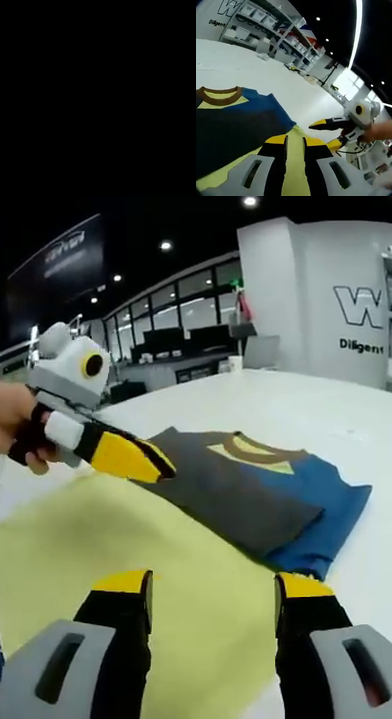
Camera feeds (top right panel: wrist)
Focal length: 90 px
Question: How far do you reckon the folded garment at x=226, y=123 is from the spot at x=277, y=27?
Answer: Approximately 3.10 m.

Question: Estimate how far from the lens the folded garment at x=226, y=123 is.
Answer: 0.13 m, roughly.

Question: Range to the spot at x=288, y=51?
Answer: Approximately 3.33 m.

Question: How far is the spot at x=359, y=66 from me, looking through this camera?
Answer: Looks like 3.77 m.

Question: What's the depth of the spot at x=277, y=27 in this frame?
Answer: Roughly 2.09 m.

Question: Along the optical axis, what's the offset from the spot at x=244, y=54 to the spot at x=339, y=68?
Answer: Around 4.39 m, I think.

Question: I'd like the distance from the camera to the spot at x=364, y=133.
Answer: Approximately 0.17 m.

